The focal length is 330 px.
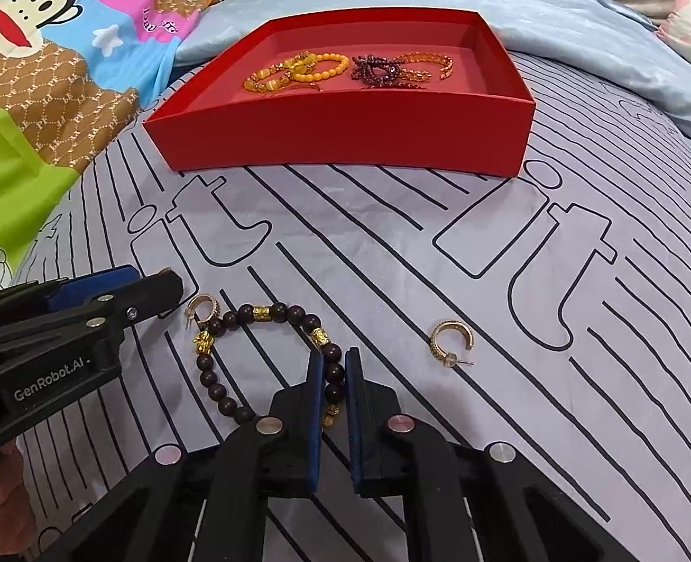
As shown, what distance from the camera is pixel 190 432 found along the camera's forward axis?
0.391ft

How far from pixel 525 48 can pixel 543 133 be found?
17.7 cm

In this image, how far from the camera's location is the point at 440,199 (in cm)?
16.2

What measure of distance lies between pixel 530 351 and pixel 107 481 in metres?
0.205

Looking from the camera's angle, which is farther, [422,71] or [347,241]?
[422,71]

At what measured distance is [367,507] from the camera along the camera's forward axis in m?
0.097

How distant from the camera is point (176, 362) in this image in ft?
0.450

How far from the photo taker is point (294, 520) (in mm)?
97

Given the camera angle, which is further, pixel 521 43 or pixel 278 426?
pixel 521 43

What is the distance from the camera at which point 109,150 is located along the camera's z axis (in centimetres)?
27.4

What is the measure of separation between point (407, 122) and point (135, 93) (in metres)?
0.399

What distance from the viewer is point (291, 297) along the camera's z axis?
0.146 metres

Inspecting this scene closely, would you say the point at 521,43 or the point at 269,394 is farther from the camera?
the point at 521,43

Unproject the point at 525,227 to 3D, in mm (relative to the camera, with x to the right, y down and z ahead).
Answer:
(91, -27, 146)

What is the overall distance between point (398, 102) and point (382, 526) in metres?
0.180

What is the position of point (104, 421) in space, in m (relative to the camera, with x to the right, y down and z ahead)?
(-0.123, 0.073, 0.124)

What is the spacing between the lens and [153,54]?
35.3cm
